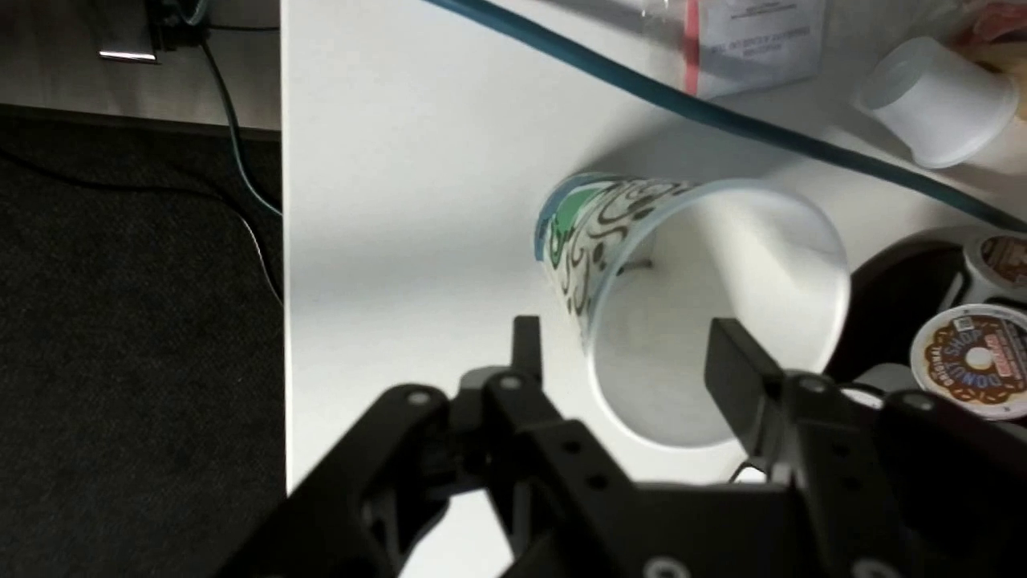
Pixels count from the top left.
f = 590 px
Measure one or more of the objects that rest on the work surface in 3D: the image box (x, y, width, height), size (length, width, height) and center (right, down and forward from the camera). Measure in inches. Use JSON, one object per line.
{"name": "white plastic cup", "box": [857, 37, 163, 132], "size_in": [2.1, 1.7, 1.7], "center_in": [7.6, -3.3, 10.8]}

